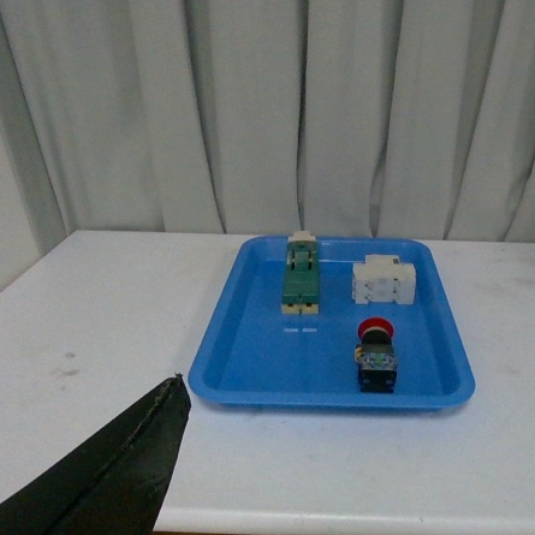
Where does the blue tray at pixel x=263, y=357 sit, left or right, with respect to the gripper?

left

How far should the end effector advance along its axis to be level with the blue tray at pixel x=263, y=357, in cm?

32.3 cm

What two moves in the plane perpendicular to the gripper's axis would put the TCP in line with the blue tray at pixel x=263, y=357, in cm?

left: 8.0 cm; down: 25.5 cm

